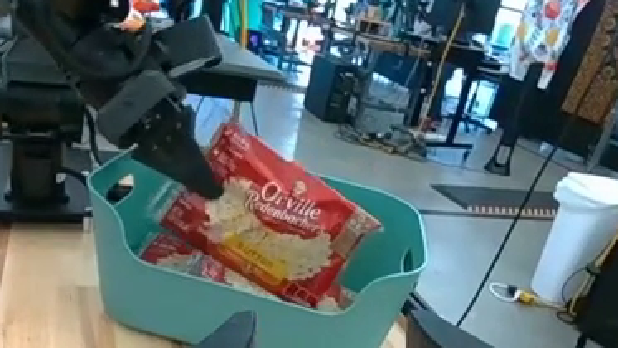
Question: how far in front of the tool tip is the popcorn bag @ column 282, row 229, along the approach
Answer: 32.6cm

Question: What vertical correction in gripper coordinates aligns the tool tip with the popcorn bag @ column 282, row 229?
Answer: 9.5cm down

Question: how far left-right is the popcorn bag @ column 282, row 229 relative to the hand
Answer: 1.6cm to the left

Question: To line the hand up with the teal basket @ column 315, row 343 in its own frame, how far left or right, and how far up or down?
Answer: 1.0cm to the right / 16.4cm down

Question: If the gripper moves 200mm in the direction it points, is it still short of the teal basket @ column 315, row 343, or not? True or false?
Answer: true

